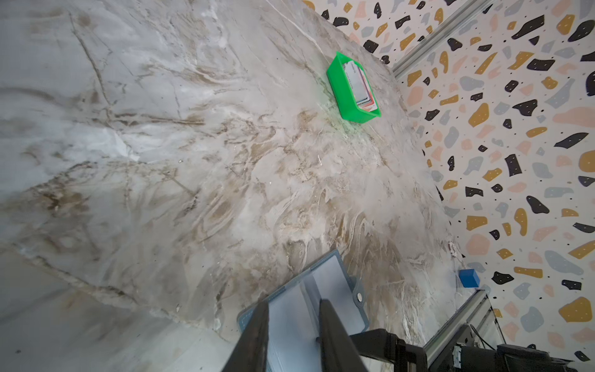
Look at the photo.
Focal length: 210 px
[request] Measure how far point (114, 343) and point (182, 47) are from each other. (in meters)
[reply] ~0.285 meters
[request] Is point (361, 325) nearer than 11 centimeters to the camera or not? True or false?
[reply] False
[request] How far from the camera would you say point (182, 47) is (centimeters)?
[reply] ~25.3 centimeters
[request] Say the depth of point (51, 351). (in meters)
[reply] ~0.127 meters
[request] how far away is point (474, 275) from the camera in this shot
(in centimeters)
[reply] ~50.4 centimeters
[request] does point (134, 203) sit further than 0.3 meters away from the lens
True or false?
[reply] False
